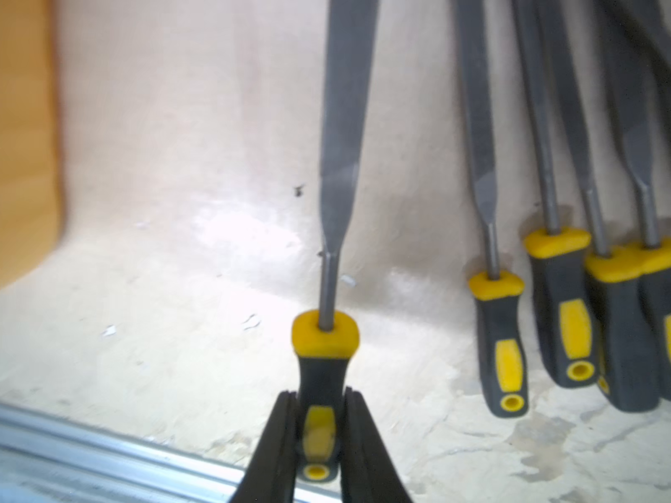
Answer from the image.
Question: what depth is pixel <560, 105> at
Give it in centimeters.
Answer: Roughly 8.8 cm from the viewpoint.

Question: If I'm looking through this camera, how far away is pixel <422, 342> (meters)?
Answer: It's about 0.129 m away.

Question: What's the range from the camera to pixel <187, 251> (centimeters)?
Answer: That's 12.1 cm.

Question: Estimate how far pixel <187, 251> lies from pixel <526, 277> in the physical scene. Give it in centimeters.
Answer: Somewhere around 13.9 cm.

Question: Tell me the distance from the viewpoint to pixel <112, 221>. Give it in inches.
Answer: Somewhere near 4.7 in.

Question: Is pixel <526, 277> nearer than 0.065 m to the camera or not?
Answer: No.

